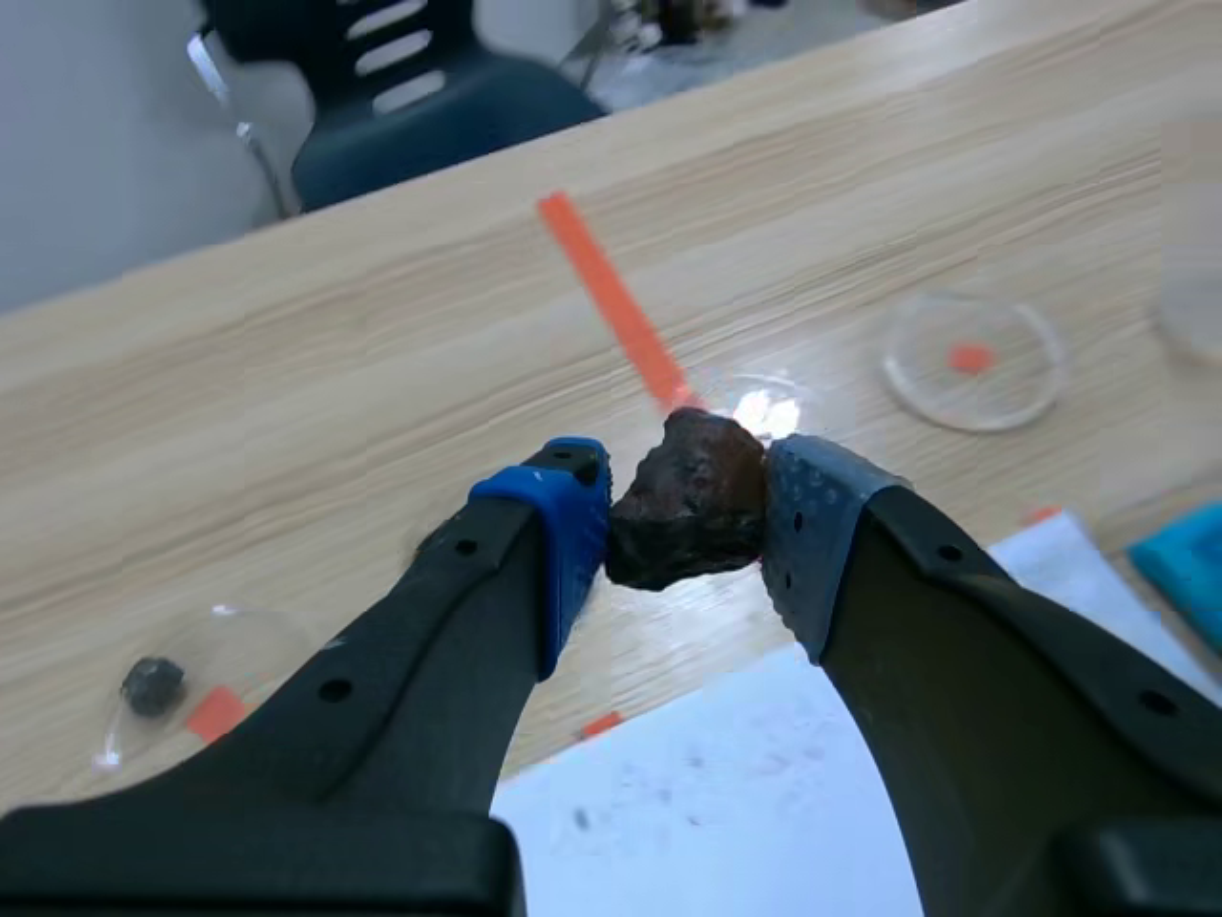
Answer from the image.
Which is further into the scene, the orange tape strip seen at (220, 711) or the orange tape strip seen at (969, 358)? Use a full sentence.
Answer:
Depth comparison of the orange tape strip seen at (220, 711) and the orange tape strip seen at (969, 358): the farther is the orange tape strip seen at (969, 358).
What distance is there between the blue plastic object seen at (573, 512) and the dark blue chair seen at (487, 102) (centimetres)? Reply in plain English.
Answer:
Straight-line distance, the blue plastic object seen at (573, 512) to the dark blue chair seen at (487, 102): 110.3 cm.
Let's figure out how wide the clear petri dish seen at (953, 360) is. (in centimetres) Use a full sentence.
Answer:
The clear petri dish seen at (953, 360) is roughly 9.0 cm across.
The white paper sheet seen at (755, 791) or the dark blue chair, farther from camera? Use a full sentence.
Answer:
Out of the white paper sheet seen at (755, 791) and the dark blue chair, the one further from the camera is the dark blue chair.
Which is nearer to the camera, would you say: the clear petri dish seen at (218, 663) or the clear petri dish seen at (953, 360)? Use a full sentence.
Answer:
From the camera's viewpoint, the closer of the clear petri dish seen at (218, 663) and the clear petri dish seen at (953, 360) is the clear petri dish seen at (218, 663).
